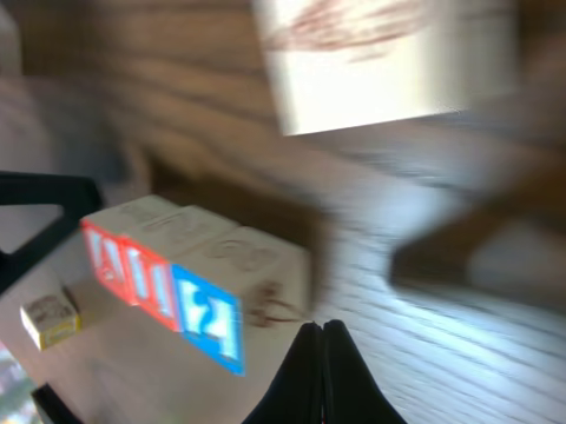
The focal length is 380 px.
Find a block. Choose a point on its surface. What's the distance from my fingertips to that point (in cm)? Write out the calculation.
Where the fingertips would meet: at (316, 350), depth ≈ 9.5 cm
Block: at (50, 313), depth ≈ 29.7 cm
Forward = object depth - fingertip depth = 29.7 - 9.5 = 20.2 cm
Right of the fingertips ≈ -20.9 cm
Down from the fingertips ≈ 4.6 cm
Distance = √(forward² + right² + down²) = √(20.2² + (-20.9)² + 4.6²) = 29.4 cm
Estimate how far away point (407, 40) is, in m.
0.050
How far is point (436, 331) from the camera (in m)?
0.099
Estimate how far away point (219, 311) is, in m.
0.106
